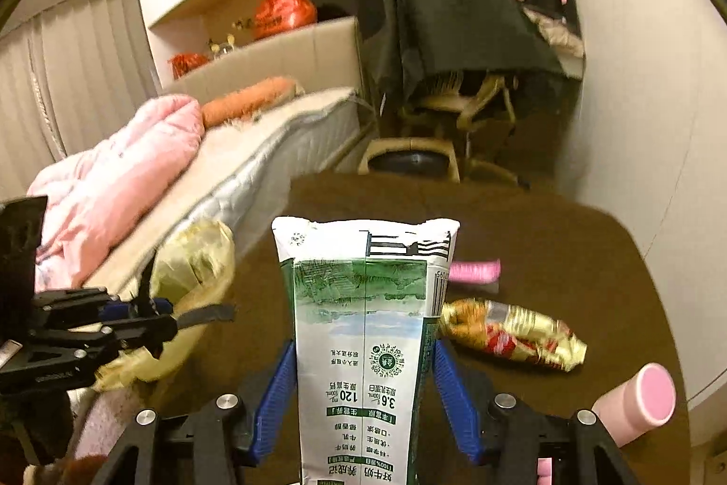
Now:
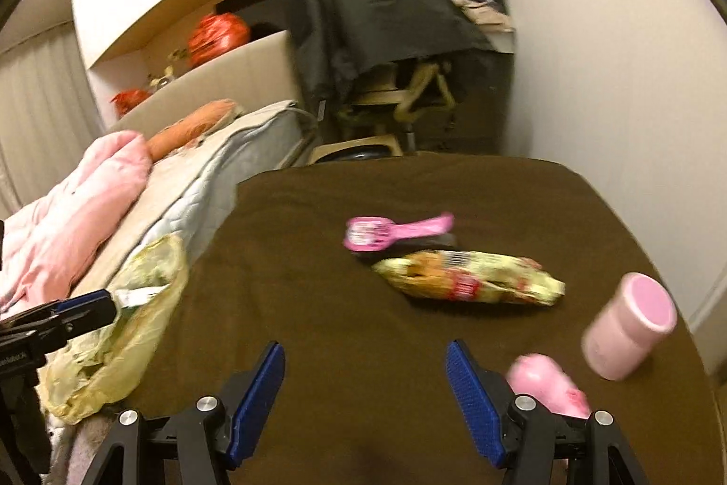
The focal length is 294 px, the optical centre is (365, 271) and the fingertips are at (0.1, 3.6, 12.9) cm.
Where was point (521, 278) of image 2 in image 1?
[549, 340]
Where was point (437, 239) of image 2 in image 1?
[483, 286]
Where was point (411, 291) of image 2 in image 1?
[452, 339]
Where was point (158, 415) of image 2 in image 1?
[177, 414]
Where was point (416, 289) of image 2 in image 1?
[456, 337]
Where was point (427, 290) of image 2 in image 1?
[466, 340]
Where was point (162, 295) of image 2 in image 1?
[208, 286]
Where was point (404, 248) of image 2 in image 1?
[452, 291]
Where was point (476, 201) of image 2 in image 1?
[524, 246]
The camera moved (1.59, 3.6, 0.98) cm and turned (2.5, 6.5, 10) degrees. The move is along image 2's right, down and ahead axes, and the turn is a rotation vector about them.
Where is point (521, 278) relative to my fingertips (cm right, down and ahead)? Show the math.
In image 1: (549, 340)
Lens distortion: too large to triangulate
Depth by eye ≈ 20.0 cm
Right of the camera ≈ 11.8 cm
Down from the camera ≈ 0.5 cm
From the fingertips = (right, down, depth) - fingertips = (11.8, 0.5, 20.0) - (0.1, 3.6, 12.9) = (11.7, -3.1, 7.1) cm
Between the fingers? no
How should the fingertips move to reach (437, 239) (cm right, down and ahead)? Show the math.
In image 1: (483, 286)
Lens distortion: small
With the camera's turn undone = (483, 286) rotated by (-2.5, -6.5, -10) degrees = (448, 281)
Shift in y = 281 - 239 = 42 px
Pixels from centre = 281 - 271 = 10 px
Depth = (focal length * move down - pixels from centre * move ahead) / shift = (294 * 3.6 - 10 * 0.98) / 42 = (1058.4 - 9.8) / 42 = 1048.6 / 42 = 25.0 cm
Right of the camera ≈ 6.3 cm
Down from the camera ≈ -2.8 cm
From the fingertips = (right, down, depth) - fingertips = (6.3, -2.8, 25.0) - (0.1, 3.6, 12.9) = (6.2, -6.4, 12.1) cm
Between the fingers? no
